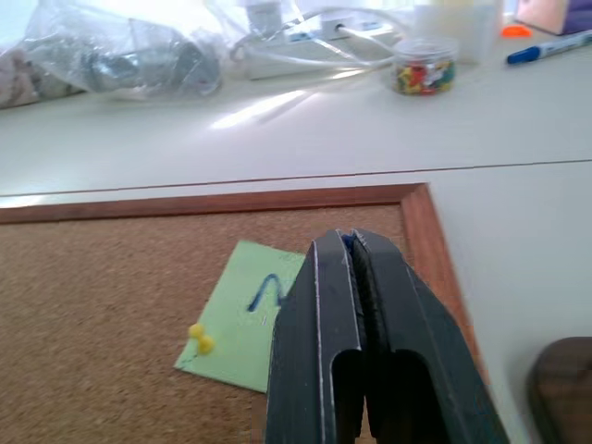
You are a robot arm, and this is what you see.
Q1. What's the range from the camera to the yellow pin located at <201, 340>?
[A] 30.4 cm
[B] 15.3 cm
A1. B

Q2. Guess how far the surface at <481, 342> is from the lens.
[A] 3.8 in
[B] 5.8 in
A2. B

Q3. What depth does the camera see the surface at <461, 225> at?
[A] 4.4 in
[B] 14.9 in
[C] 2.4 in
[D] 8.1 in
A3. D

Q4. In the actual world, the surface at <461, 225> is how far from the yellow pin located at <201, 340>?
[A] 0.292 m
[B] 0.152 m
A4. B

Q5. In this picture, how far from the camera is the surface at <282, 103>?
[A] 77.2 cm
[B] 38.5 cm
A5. B

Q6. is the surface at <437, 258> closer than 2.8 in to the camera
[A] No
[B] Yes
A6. A

